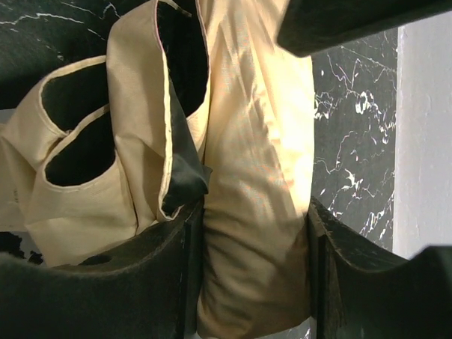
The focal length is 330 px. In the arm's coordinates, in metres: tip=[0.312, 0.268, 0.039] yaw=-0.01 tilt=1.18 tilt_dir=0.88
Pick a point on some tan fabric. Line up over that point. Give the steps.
Tan fabric: at (260, 136)
Spot straight below the gripper: (207, 195)
Error right in the picture ≈ -0.027 m, ignoring height (the point only appears right of the landing spot because of the viewpoint)
Error up in the picture ≈ 0.030 m
Picture right, in the arm's axes = (cos(yaw), sin(yaw)) = (cos(-0.01), sin(-0.01)) = (1.000, -0.010)
Picture up, in the arm's axes = (-sin(yaw), cos(yaw)) = (0.010, 1.000)
Move = error right × picture right + error up × picture up = -0.027 × (1.000, -0.010) + 0.030 × (0.010, 1.000) = (-0.027, 0.030) m
Target = tip + move = (0.312, 0.268) + (-0.027, 0.030) = (0.285, 0.298) m
Length of the move = √((-0.027)² + 0.030²) = 0.040 m
Lined up to begin with (within 0.02 m)? 0.040 ≥ 0.02, so no
